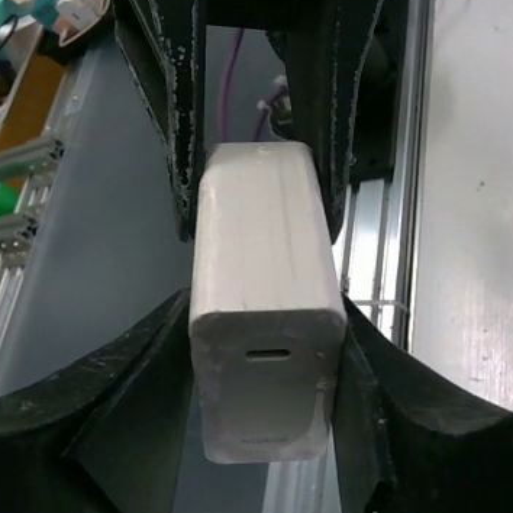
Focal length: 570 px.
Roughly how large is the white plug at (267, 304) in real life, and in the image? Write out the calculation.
Physical size ≈ 8.0 cm
Endpoints: (263, 144), (271, 460)
Size in pixels = √((271 − 263)² + (460 − 144)²) = 316 px
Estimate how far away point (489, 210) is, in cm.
40.7
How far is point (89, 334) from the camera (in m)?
0.596
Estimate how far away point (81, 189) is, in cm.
72.3
